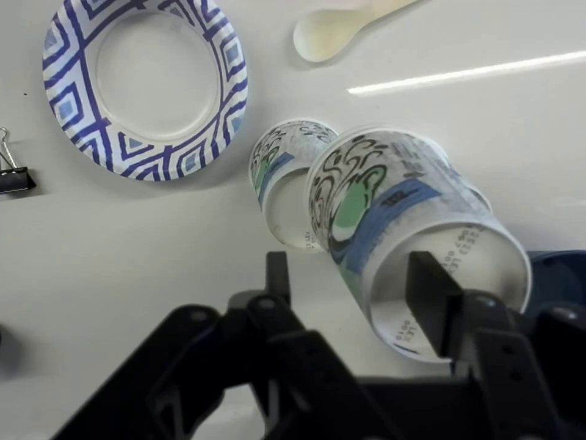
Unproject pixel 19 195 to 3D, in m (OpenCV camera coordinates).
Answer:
(-0.245, -0.022, 0.388)

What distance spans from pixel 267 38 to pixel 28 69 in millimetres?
195

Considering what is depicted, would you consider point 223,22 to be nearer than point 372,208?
No

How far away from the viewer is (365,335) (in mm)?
458

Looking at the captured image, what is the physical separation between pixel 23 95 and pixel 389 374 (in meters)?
0.44

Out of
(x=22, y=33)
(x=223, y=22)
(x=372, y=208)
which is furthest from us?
(x=22, y=33)

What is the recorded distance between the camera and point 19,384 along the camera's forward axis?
45.8cm

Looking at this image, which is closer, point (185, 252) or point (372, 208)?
point (372, 208)

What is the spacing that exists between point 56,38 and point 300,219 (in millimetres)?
219

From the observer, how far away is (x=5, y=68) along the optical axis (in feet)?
1.16

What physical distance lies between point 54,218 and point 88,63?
0.474ft

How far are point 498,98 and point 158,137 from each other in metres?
0.28

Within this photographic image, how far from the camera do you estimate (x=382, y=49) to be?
363 mm

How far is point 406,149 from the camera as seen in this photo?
8.90 inches

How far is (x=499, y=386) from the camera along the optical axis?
8.6 centimetres

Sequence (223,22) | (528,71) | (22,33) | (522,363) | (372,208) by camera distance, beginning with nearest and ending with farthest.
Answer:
(522,363)
(372,208)
(223,22)
(22,33)
(528,71)

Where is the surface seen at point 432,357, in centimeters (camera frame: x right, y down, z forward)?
(5.5, 5.4, 18.0)

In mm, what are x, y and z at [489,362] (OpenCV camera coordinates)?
(40, 29, 94)

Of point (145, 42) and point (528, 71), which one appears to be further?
point (528, 71)

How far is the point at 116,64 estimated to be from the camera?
13.87 inches

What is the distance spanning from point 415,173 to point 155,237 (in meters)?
0.28

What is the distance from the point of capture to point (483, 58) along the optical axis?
1.211 feet

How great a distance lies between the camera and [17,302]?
0.42 m
